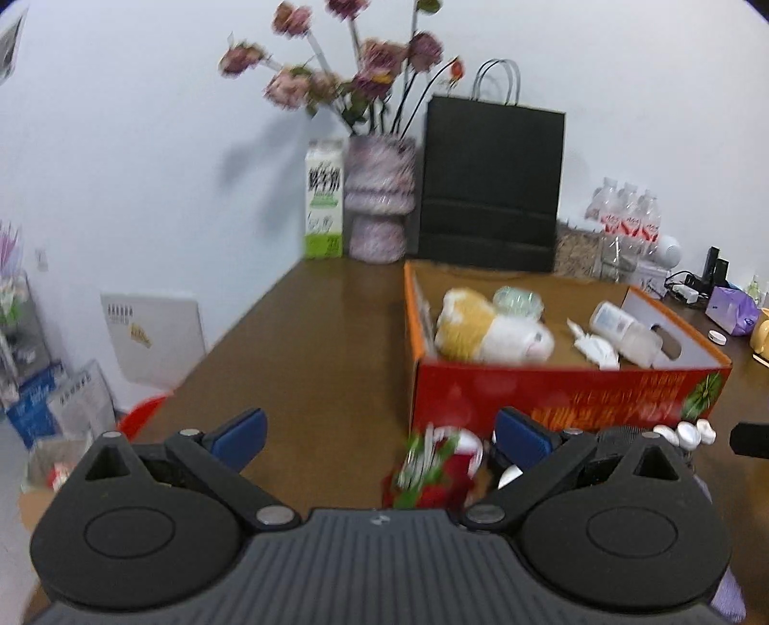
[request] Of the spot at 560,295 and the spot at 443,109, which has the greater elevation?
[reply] The spot at 443,109 is higher.
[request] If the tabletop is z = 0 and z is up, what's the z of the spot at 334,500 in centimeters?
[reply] It's 0.0 cm up.
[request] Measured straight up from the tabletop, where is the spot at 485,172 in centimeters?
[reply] Its height is 18.1 cm.
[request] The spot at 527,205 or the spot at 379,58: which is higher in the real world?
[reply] The spot at 379,58 is higher.
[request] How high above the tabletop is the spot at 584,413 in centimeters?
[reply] Its height is 2.8 cm.
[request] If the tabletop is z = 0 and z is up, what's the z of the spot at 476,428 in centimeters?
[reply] Its height is 1.7 cm.
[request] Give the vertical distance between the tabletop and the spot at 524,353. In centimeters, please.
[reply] Its height is 3.0 cm.
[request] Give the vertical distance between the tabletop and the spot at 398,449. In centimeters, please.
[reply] Its height is 0.0 cm.
